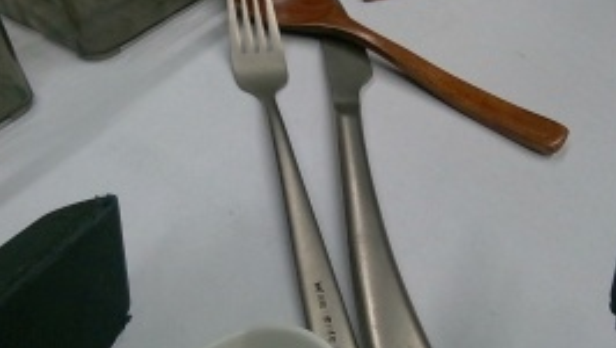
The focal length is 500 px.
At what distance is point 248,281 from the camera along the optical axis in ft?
0.512

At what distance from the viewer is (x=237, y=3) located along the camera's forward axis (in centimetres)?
24.1

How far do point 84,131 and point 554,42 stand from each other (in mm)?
226

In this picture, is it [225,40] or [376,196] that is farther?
[225,40]

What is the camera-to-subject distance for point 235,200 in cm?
17.7

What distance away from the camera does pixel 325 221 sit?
17.2cm

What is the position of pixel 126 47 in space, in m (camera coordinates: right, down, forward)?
(-0.083, -0.058, 0.233)

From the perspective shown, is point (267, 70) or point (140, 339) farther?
point (267, 70)

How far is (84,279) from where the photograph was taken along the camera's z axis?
2.91 inches

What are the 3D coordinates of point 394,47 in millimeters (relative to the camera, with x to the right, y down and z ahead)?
(40, -57, 228)

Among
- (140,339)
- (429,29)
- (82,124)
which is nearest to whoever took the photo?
(140,339)

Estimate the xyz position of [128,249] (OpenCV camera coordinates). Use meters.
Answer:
(-0.057, 0.024, 0.161)

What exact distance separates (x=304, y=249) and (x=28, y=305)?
0.103m

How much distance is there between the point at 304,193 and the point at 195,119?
0.060 meters

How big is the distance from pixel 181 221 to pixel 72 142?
58mm

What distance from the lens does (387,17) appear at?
0.860ft

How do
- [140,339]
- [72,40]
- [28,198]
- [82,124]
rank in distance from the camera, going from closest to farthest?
[140,339], [28,198], [82,124], [72,40]

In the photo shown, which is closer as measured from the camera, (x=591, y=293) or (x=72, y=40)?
(x=591, y=293)

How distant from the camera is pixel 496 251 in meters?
0.167

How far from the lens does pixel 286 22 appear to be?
0.777ft

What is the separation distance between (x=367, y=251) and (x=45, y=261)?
10.8 centimetres

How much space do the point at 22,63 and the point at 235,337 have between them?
16.9 cm

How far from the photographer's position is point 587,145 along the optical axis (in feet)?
0.671
